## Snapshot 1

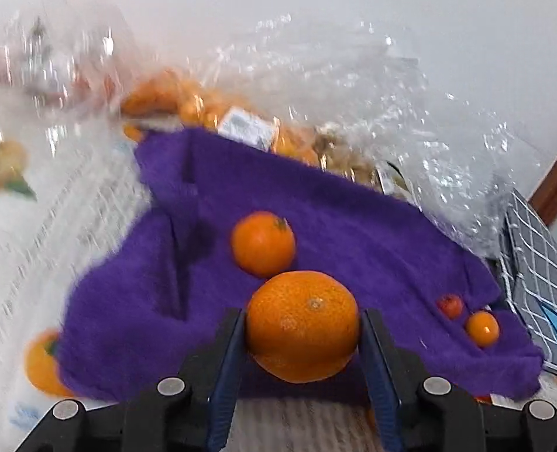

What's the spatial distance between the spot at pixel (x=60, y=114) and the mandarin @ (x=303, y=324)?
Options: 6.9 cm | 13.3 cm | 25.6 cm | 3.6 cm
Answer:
25.6 cm
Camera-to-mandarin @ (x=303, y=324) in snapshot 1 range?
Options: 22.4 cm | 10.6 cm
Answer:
10.6 cm
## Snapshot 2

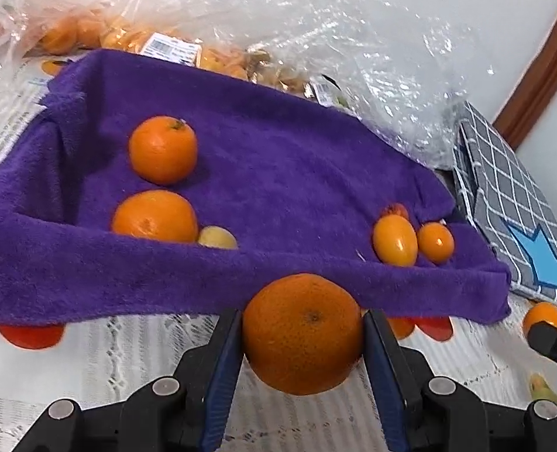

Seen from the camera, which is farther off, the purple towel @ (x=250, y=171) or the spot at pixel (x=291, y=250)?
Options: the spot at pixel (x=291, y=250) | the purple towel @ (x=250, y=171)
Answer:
the purple towel @ (x=250, y=171)
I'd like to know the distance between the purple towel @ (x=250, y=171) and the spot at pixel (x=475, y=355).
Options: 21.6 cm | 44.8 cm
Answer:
21.6 cm
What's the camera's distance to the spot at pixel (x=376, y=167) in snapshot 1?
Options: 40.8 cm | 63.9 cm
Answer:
40.8 cm
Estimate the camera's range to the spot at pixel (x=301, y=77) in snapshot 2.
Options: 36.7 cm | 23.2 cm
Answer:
36.7 cm
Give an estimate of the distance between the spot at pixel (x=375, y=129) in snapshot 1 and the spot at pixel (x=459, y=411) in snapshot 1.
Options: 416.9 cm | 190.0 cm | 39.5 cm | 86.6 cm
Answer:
39.5 cm
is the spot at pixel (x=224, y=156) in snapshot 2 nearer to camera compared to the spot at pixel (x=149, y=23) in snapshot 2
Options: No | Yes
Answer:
Yes
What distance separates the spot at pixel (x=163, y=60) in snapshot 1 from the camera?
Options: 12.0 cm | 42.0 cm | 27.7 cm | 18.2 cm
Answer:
42.0 cm
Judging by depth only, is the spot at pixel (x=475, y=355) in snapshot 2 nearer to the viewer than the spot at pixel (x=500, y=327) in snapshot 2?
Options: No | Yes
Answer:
Yes
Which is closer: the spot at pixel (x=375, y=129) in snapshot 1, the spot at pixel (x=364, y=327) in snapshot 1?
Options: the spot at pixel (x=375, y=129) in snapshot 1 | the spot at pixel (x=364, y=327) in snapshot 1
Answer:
the spot at pixel (x=364, y=327) in snapshot 1
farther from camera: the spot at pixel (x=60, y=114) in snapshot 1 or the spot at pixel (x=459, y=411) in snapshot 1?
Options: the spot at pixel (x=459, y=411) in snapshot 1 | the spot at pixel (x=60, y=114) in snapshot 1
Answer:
the spot at pixel (x=60, y=114) in snapshot 1
